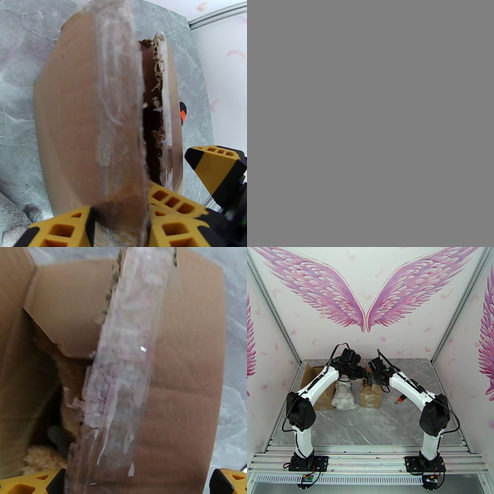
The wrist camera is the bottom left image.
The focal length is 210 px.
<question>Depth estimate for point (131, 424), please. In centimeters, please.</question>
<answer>~8.2 cm.</answer>
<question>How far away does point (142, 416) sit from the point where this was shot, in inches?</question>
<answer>~3.3 in.</answer>
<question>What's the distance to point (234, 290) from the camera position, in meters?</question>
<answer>~0.272 m.</answer>
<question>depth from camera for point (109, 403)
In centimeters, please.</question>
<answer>~8.0 cm.</answer>
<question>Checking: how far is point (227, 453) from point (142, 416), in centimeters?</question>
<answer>~21.8 cm.</answer>
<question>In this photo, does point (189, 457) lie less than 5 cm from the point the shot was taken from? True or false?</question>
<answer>False.</answer>
